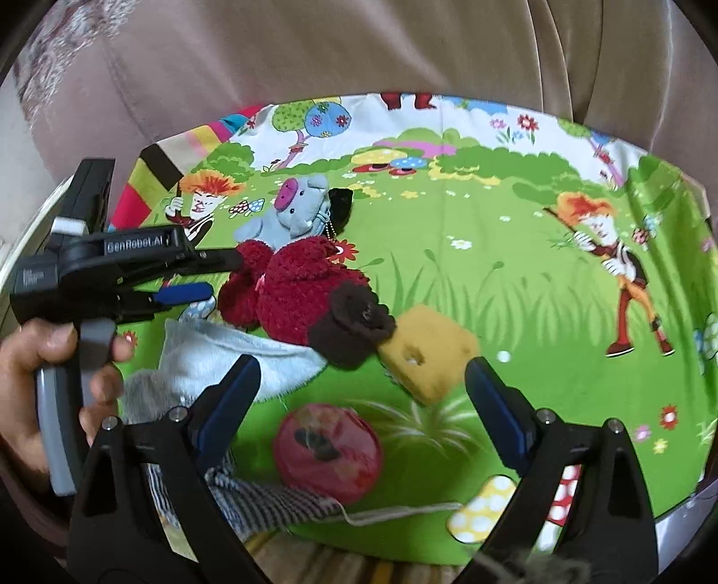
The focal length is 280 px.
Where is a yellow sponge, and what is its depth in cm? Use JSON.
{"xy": [427, 353], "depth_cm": 17.2}
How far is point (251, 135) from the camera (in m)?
0.51
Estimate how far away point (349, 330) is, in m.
0.17
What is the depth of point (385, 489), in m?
0.14
